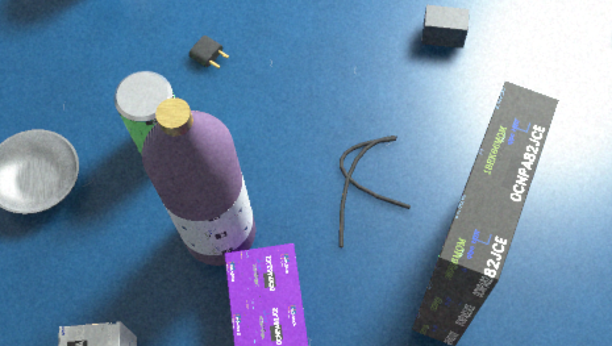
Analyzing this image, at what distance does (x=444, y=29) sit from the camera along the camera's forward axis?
1.071 m

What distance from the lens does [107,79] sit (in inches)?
43.41

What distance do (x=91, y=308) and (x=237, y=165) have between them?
290 mm

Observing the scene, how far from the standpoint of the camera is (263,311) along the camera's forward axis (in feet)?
2.963

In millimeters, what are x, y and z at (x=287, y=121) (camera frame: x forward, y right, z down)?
(1069, -23, -67)

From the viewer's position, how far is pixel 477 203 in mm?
714

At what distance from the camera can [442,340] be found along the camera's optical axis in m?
0.937

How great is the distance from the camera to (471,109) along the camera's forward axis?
3.502 feet

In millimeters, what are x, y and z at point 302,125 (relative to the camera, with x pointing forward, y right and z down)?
(1066, -5, -62)

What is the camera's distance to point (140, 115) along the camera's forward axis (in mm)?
941

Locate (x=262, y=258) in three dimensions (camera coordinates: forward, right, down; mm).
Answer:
(928, -49, 97)

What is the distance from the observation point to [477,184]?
72.1 cm

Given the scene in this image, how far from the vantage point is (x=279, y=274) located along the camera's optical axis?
0.919 metres
